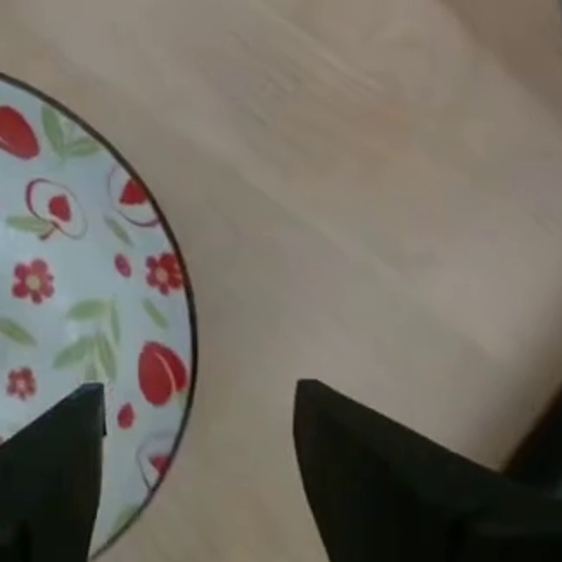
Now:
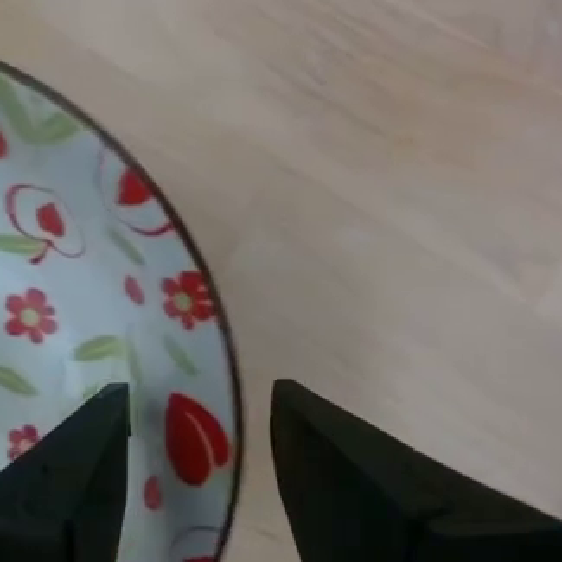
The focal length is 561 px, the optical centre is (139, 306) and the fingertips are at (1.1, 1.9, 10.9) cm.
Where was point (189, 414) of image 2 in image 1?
[158, 354]
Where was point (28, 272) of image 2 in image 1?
[36, 246]
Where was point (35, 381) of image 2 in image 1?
[33, 333]
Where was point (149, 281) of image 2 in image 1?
[136, 258]
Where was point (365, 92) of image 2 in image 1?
[301, 123]
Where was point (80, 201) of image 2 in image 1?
[89, 197]
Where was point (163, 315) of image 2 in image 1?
[145, 284]
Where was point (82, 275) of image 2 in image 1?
[80, 251]
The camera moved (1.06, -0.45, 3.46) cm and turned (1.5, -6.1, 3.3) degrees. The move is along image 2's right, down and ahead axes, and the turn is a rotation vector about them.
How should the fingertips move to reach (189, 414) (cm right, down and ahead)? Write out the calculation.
Same point in image 1: (158, 354)
Lens distortion: small
With the camera's turn undone = (158, 354) rotated by (-1.5, 6.1, -3.3) degrees = (222, 366)
Shift in y = 366 − 414 = -48 px
Pixels from centre = 366 − 306 = 60 px
Depth = (focal length × move down − pixels from centre × move ahead) ÷ shift = (561 × (-0.45) − 60 × 3.46) ÷ (-48) = (-252.45 − 207.6) ÷ (-48) = -460.05 ÷ (-48) = 9.6 cm
Right of the camera = (x − centre x) × depth ÷ focal length = (189 − 139) × 9.6 ÷ 561 = 0.9 cm
Down from the camera = (y − centre y) × depth ÷ focal length = (414 − 306) × 9.6 ÷ 561 = 1.8 cm
From the fingertips = (right, down, depth) − fingertips = (0.9, 1.8, 9.6) − (1.1, 1.9, 10.9) = (-0.2, -0.1, -1.3) cm
Between the fingers? yes
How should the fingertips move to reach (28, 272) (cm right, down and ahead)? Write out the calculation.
Same point in image 1: (36, 246)
Lens distortion: small
With the camera's turn undone = (36, 246) rotated by (-1.5, 6.1, -3.3) degrees = (94, 266)
Shift in x = 94 − 28 = 66 px
Pixels from centre = 94 − 139 = -45 px
Depth = (focal length × move right − pixels from centre × move ahead) ÷ shift = (561 × 1.06 − (-45) × 3.46) ÷ 66 = (594.66 − (-155.7)) ÷ 66 = 750.36 ÷ 66 = 11.4 cm
Right of the camera = (x − centre x) × depth ÷ focal length = (28 − 139) × 11.4 ÷ 561 = -2.3 cm
Down from the camera = (y − centre y) × depth ÷ focal length = (272 − 306) × 11.4 ÷ 561 = -0.7 cm
From the fingertips = (right, down, depth) − fingertips = (-2.3, -0.7, 11.4) − (1.1, 1.9, 10.9) = (-3.4, -2.6, 0.5) cm
Between the fingers? no
